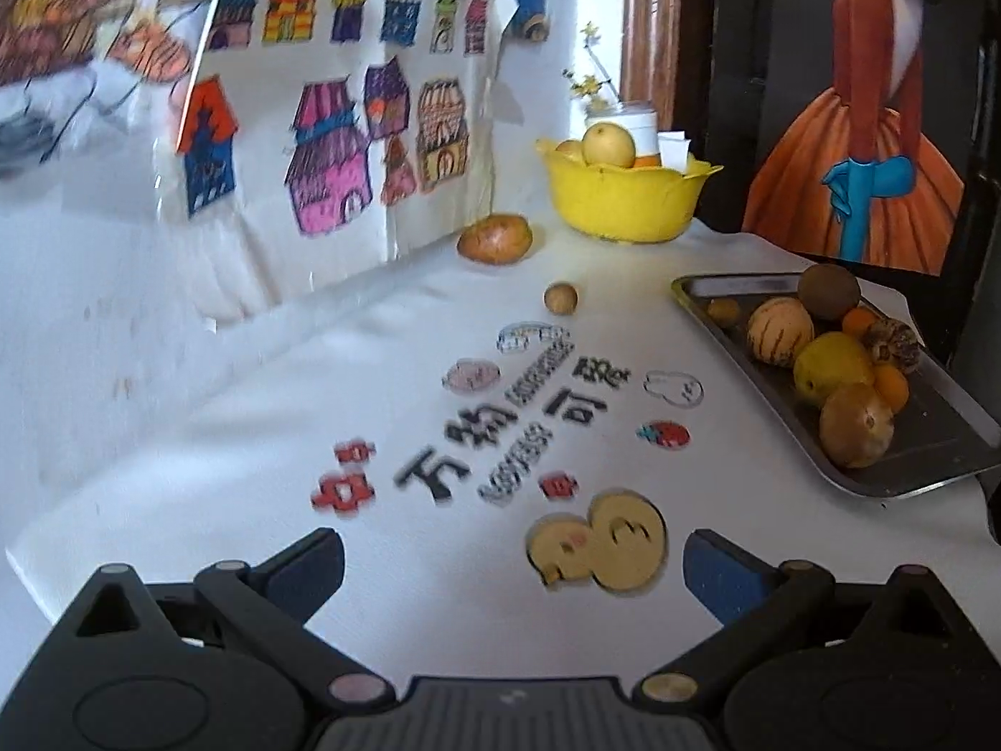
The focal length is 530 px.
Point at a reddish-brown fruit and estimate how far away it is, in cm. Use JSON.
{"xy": [495, 239], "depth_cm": 48.1}
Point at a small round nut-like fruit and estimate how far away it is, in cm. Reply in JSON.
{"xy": [561, 298], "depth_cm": 41.1}
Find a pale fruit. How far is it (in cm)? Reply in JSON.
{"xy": [608, 145], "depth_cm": 47.4}
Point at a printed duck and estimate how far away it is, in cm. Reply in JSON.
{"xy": [599, 542], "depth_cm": 23.1}
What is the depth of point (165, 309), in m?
0.261
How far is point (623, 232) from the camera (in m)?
0.554
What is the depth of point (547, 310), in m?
0.426
